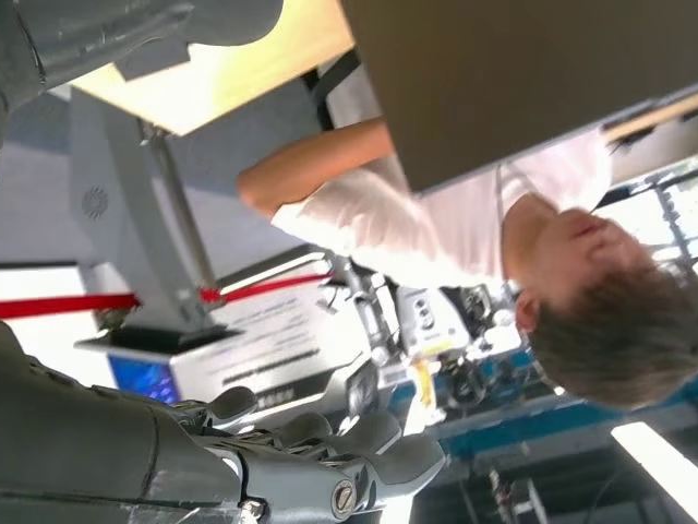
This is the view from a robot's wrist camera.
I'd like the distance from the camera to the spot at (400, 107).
31.4cm
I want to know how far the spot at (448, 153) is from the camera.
30.2cm
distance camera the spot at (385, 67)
32.0cm
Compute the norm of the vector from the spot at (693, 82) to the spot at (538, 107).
7.4cm
